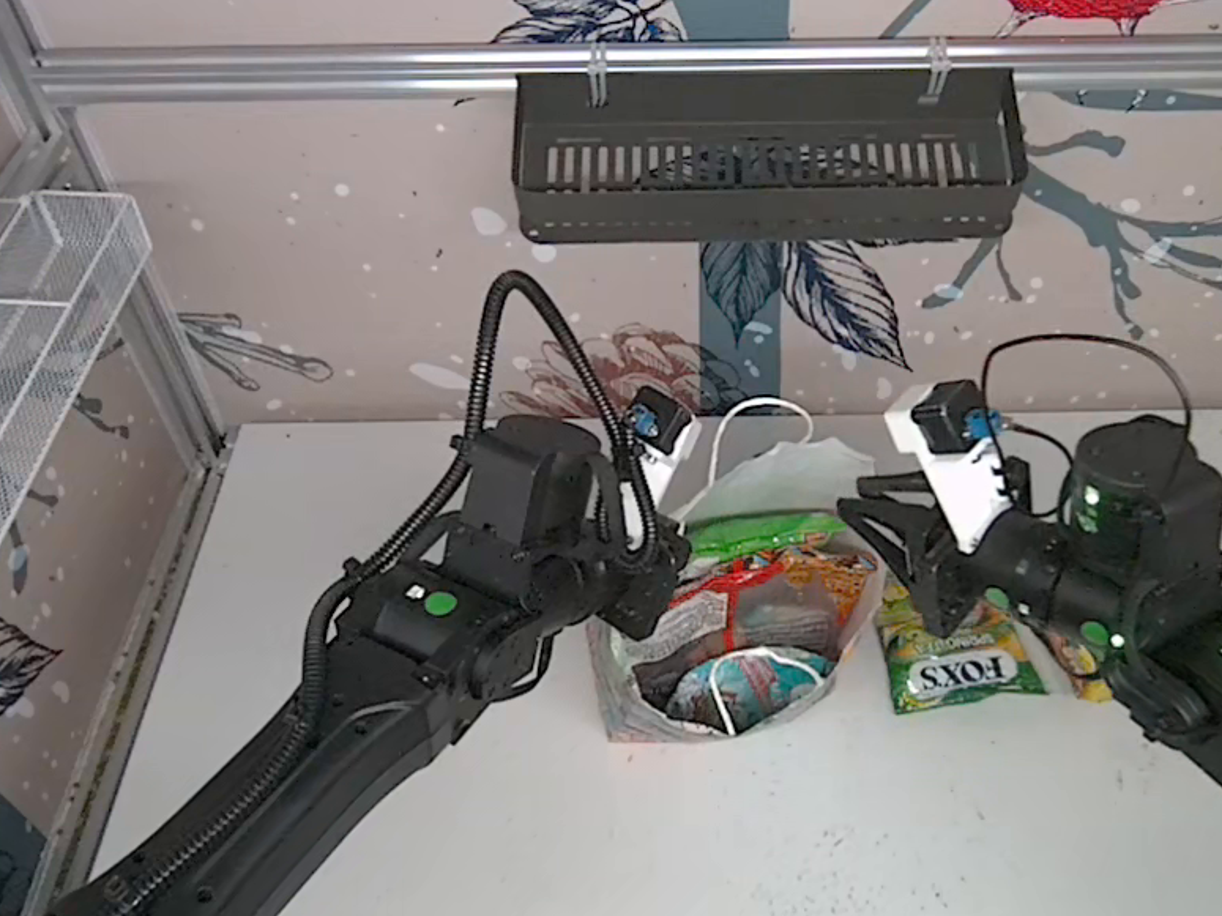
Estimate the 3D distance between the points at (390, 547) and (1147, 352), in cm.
38.2
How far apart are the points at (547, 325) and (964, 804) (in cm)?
55.8
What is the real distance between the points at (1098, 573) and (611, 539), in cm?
27.9
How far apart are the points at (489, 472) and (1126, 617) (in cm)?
33.6
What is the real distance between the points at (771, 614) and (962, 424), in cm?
34.5
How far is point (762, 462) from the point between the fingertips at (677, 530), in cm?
8.0
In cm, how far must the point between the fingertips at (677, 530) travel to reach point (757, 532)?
8.2
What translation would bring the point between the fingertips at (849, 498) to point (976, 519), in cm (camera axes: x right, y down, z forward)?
6.0, 1.4, -8.7
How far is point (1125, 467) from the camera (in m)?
0.555
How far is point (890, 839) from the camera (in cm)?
93.8
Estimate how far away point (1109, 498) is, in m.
0.554
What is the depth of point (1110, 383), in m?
1.236
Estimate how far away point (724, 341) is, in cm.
120.2
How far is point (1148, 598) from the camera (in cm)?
55.6
